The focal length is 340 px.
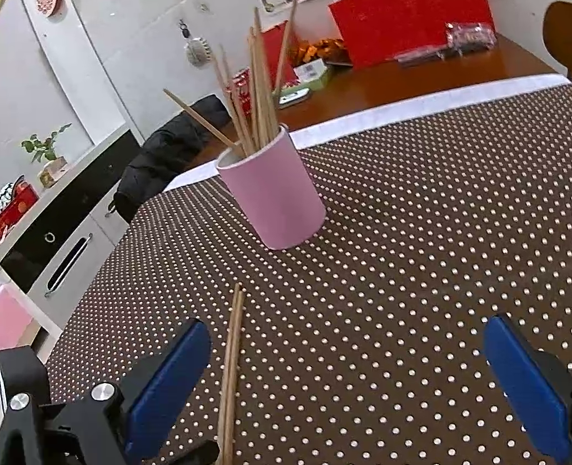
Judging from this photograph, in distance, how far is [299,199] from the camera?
34.5 cm

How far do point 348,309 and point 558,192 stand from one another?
21.5 cm

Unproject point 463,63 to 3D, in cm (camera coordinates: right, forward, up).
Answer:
(35.4, 57.8, 35.5)

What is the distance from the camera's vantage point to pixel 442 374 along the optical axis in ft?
0.612

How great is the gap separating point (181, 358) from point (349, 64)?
98.9 cm

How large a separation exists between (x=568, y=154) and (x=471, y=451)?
302 millimetres

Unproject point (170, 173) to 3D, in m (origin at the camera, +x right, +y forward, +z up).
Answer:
(-0.313, 0.876, 0.154)

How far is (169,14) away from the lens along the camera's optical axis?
1.061 m

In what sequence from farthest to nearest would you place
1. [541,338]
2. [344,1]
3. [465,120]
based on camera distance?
1. [344,1]
2. [465,120]
3. [541,338]

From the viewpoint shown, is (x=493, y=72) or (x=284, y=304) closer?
(x=284, y=304)

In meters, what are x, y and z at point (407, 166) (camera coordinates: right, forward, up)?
(0.140, 0.375, 0.077)

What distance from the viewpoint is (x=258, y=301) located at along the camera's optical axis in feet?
1.068

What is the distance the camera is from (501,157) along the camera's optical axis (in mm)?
304

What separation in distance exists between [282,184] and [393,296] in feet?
0.492

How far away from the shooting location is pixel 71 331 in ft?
1.544

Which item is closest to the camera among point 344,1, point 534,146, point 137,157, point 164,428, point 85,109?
point 164,428

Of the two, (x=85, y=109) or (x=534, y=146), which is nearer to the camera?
(x=534, y=146)

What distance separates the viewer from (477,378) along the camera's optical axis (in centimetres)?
17.2

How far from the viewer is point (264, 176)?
1.052 ft

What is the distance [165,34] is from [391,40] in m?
0.880

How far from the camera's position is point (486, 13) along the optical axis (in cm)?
61.7

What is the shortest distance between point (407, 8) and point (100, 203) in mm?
1305

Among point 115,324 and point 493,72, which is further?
point 493,72
